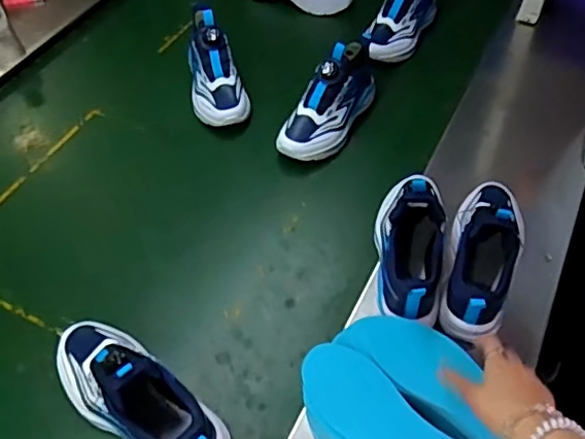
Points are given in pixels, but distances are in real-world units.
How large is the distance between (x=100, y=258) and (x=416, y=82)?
633 millimetres

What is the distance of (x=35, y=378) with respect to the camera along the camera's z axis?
738 millimetres

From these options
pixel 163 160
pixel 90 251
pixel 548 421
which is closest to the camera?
pixel 548 421

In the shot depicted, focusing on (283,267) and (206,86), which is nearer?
(283,267)

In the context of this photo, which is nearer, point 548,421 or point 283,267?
point 548,421

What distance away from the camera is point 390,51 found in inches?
42.21

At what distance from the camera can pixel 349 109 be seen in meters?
0.958

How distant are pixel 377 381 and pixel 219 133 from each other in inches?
21.40

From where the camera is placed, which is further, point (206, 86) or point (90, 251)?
point (206, 86)

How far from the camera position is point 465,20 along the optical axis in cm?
114.7

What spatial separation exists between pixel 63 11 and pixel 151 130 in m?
0.411

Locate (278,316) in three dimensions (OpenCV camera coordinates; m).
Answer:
(-0.019, 0.133, 0.792)

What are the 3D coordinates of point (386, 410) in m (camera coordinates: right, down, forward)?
(0.102, 0.206, 0.618)

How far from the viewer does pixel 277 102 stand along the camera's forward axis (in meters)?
1.049

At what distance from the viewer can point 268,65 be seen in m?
1.118

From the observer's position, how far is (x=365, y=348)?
2.192ft

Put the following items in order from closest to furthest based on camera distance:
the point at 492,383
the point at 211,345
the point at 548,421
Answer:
the point at 548,421, the point at 492,383, the point at 211,345

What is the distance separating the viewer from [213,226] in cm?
89.2

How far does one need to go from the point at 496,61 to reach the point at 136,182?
2.468 ft

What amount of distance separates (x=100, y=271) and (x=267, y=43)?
1.901ft

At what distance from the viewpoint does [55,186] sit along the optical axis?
0.947 m

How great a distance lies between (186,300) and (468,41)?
0.731 metres

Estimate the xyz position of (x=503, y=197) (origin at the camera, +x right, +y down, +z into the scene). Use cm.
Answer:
(29.2, -3.1, 79.0)
